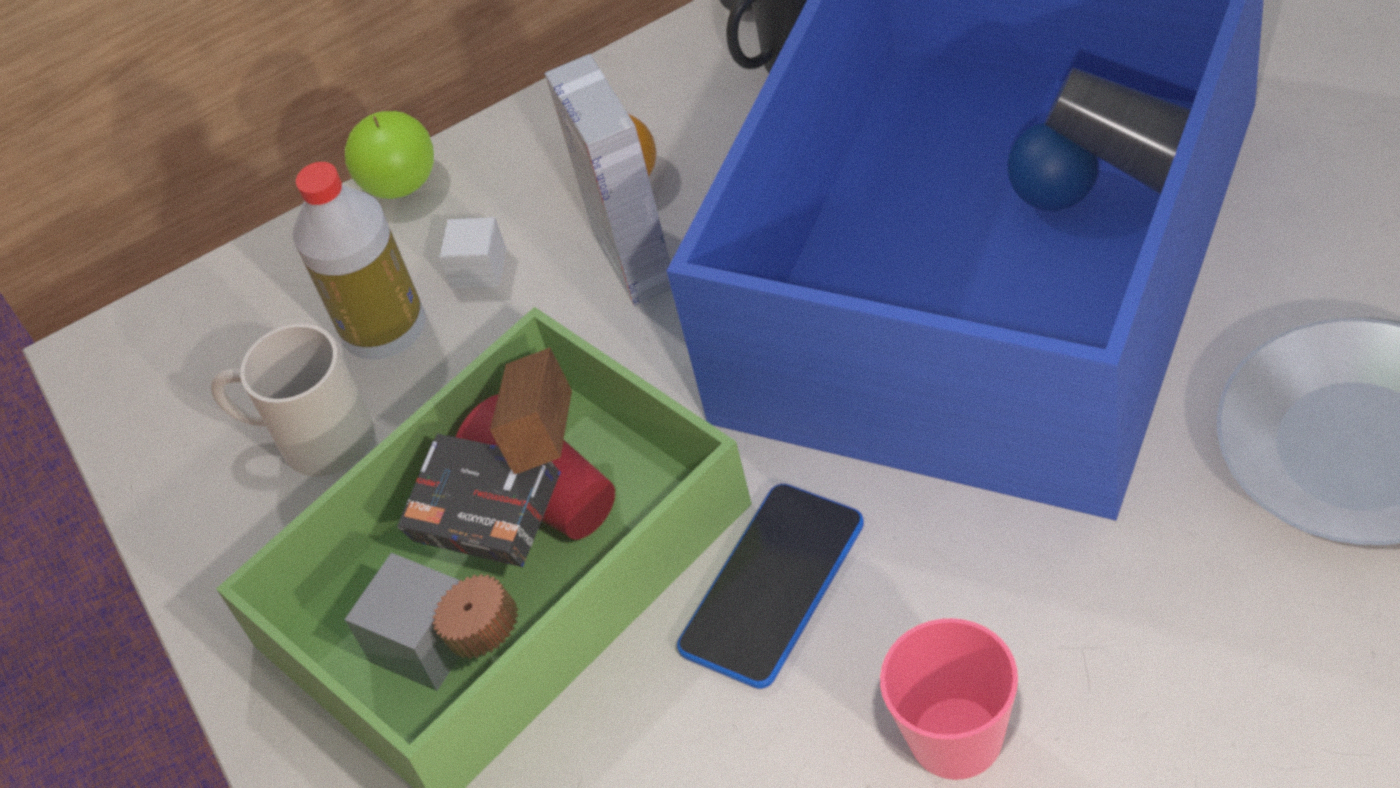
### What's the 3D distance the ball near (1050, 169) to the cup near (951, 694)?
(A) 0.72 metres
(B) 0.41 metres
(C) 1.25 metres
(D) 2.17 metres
B

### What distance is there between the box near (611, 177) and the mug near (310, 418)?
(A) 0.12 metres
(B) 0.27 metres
B

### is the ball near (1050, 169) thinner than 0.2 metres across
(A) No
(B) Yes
B

